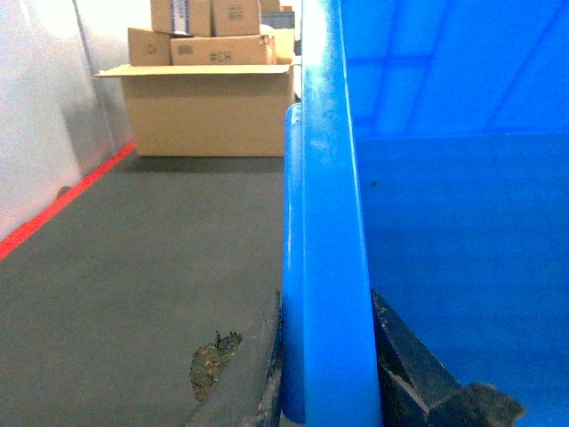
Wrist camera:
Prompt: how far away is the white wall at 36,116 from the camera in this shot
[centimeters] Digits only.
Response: 81.7

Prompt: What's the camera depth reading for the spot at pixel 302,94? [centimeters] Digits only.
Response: 11.2

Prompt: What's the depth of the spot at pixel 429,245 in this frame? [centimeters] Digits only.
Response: 25.8

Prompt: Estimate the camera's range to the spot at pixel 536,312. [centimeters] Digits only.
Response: 23.4

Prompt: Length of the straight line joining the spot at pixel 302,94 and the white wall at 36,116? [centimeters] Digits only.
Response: 94.1

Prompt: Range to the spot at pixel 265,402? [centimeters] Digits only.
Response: 6.6

